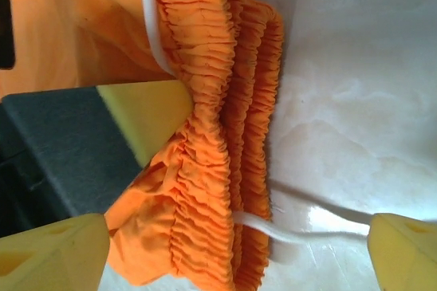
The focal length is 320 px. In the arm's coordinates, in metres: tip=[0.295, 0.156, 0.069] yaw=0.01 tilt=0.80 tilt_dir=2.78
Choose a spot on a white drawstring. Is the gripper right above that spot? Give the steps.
White drawstring: at (150, 4)
Spot straight below the gripper: (332, 174)
Gap right in the picture ~ -0.062 m
Gap up in the picture ~ 0.073 m
Picture right, in the arm's axes = (cos(yaw), sin(yaw)) = (cos(0.01), sin(0.01)) = (1.000, 0.010)
Picture up, in the arm's axes = (-sin(yaw), cos(yaw)) = (-0.010, 1.000)
Move = gap right * picture right + gap up * picture up = -0.062 * (1.000, 0.010) + 0.073 * (-0.010, 1.000) = (-0.063, 0.072) m
New position = tip + move = (0.295, 0.156) + (-0.063, 0.072) = (0.232, 0.228) m
Length of the move = sqrt((-0.063)**2 + 0.072**2) = 0.096 m
Lined up (within 0.02 m)? 0.096 >= 0.02, so no
